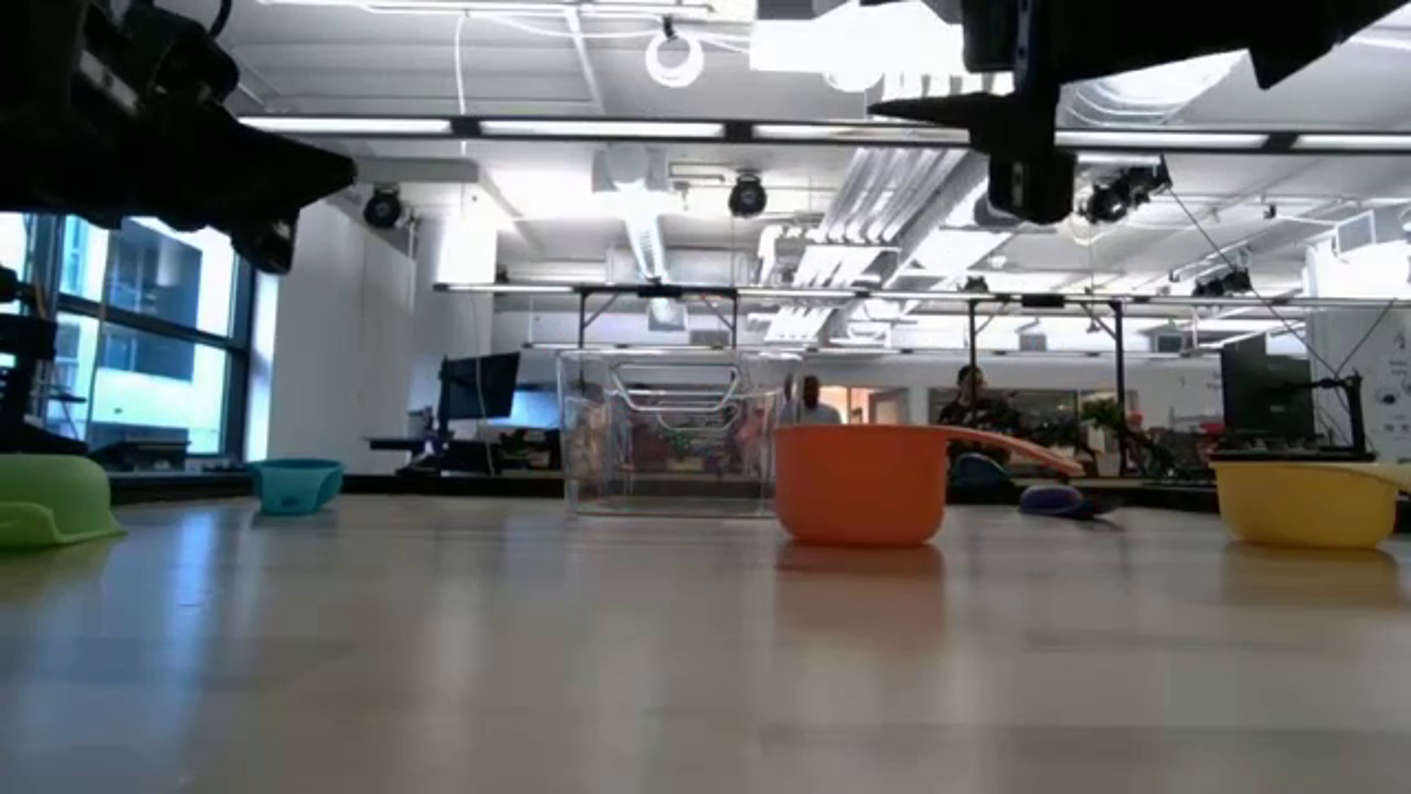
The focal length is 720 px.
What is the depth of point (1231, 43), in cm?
34.4
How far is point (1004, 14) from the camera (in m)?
0.386
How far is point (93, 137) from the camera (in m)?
0.308
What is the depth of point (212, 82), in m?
0.414
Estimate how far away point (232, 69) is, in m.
0.420
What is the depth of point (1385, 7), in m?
0.344
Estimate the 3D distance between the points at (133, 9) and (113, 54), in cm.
6.2
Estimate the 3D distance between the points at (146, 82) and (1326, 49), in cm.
57.3
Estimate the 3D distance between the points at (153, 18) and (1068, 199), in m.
0.479
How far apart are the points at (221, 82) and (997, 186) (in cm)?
45.1
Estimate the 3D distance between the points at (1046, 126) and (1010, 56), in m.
0.058
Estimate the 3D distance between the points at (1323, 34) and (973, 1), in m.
0.161
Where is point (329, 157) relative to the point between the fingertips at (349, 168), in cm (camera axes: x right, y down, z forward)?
-0.8, -0.4, -0.6
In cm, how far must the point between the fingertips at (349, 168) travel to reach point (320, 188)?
1.9
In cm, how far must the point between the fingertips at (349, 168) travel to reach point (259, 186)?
4.5
